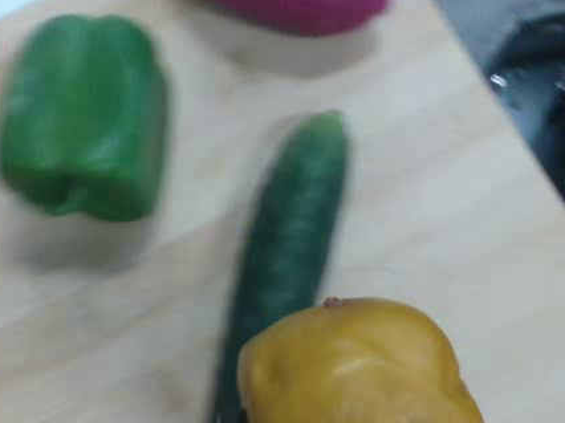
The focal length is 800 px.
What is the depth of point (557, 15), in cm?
80.5
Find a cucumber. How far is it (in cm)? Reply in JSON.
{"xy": [284, 260], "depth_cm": 32.1}
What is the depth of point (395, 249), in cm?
36.5
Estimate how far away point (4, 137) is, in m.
0.318
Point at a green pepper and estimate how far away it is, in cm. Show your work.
Location: (85, 117)
Endpoints: (72, 212), (94, 17)
Span in pixels = √((94 - 72)² + (212 - 17)²) = 196 px
Actual span ≈ 8.2 cm
Distance from the camera = focal length × actual span / span in pixels = 800 × 8.2 / 196 = 33.5 cm
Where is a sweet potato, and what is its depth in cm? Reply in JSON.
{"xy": [295, 8], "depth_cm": 36.3}
